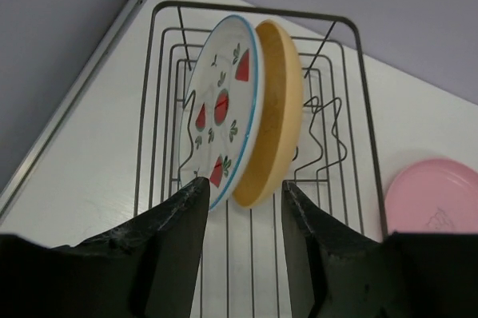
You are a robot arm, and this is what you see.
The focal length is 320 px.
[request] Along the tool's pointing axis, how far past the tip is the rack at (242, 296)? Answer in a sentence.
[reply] The approach-axis offset between the TCP and the rack is 2.4 centimetres.
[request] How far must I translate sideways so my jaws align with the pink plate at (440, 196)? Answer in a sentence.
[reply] The left/right gap between the gripper fingers and the pink plate at (440, 196) measures 27.8 centimetres to the right.
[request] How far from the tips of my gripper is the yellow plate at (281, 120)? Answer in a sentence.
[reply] The straight-line distance between the gripper tips and the yellow plate at (281, 120) is 11.0 centimetres.
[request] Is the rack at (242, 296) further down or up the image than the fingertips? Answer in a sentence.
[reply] In the image, the rack at (242, 296) appears further down.
